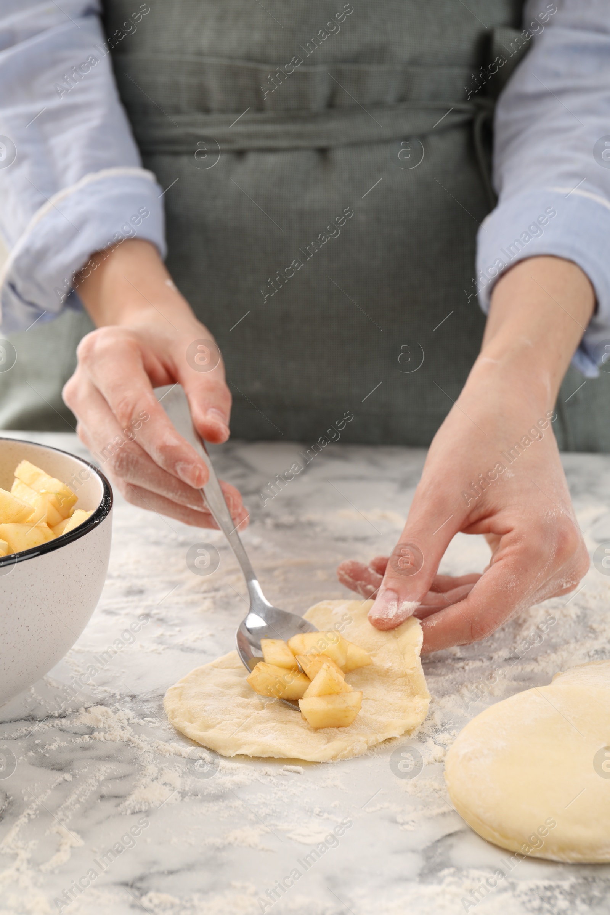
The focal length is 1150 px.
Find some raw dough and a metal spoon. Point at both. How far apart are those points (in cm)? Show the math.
Raw dough: at (283, 728), depth ≈ 43.8 cm
Metal spoon: at (220, 514), depth ≈ 51.1 cm
Gap in the image plane ≈ 8.3 cm
Depth gap = 51.1 - 43.8 = 7.3 cm
Straight-line distance = sqrt(gap in the image plane^2 + depth gap^2) = sqrt(8.3^2 + 7.3^2) = 11.1 cm
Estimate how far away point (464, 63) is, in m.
0.663
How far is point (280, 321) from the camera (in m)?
0.685
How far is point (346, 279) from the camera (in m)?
0.673
